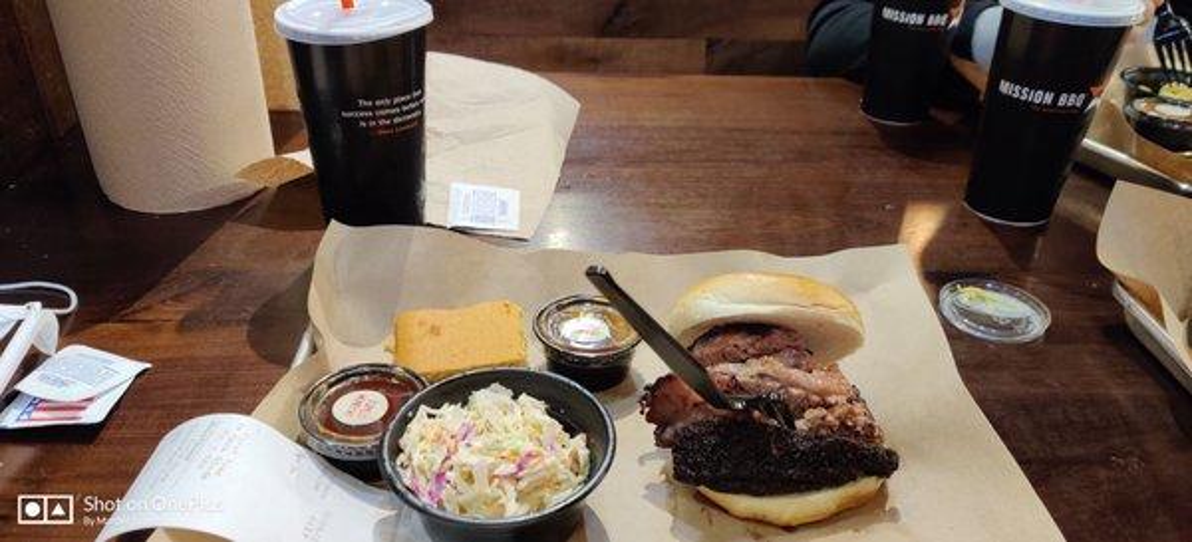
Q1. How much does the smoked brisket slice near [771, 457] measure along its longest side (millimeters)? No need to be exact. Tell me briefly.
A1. Approximately 114 mm.

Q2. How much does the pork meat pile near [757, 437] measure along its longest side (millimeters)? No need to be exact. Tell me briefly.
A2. Approximately 132 mm.

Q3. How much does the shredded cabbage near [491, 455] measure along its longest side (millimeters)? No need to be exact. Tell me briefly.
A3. Approximately 93 mm.

